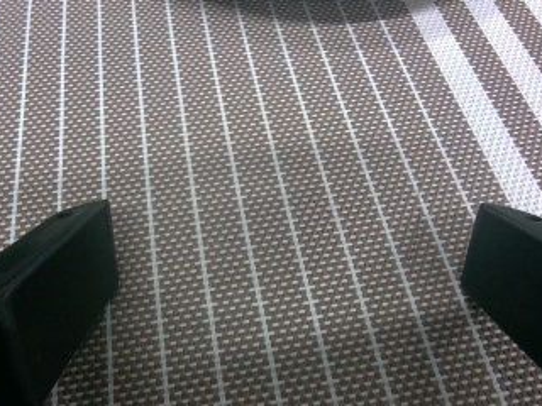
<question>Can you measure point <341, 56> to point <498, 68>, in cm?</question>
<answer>5.4</answer>
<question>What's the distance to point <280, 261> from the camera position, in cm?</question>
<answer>9.8</answer>
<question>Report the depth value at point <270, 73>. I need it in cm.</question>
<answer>12.5</answer>
